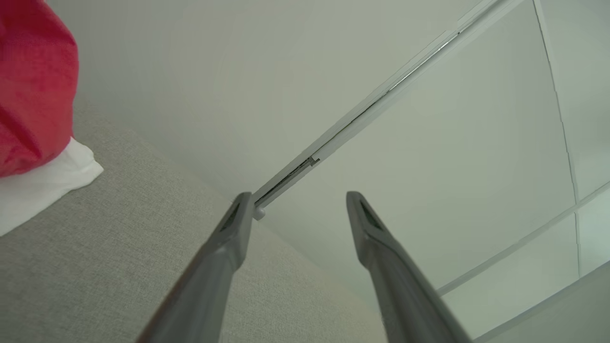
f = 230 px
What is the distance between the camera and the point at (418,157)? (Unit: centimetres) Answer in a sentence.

Relative to the camera, the point at (418,157) sits at a depth of 80.3 centimetres.

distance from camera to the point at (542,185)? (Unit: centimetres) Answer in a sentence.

The point at (542,185) has a depth from the camera of 93.2 centimetres.

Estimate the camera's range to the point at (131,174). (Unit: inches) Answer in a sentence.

From where the picture was taken, the point at (131,174) is about 11.3 inches away.

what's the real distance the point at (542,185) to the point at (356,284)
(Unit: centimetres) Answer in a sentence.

The segment joining the point at (542,185) and the point at (356,284) has a length of 89.1 centimetres.

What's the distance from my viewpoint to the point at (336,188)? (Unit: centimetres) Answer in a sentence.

From the viewpoint of this photo, the point at (336,188) is 82.6 centimetres away.

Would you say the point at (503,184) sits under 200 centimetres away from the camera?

Yep.

